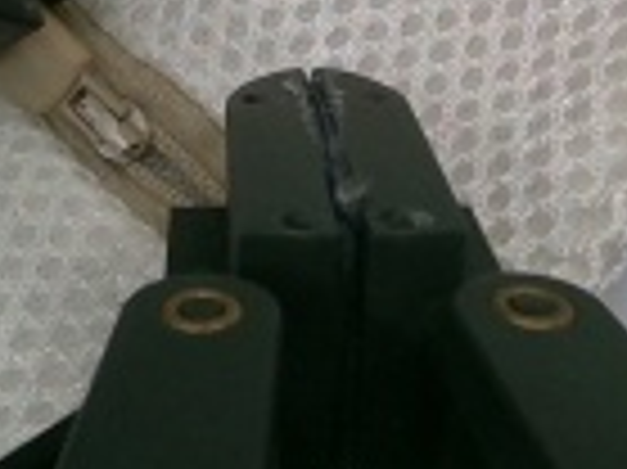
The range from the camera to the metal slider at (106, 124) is 4.0 in.
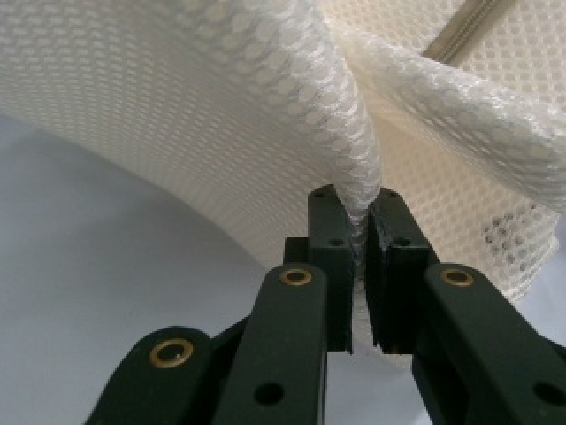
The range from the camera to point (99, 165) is 8.4 in.
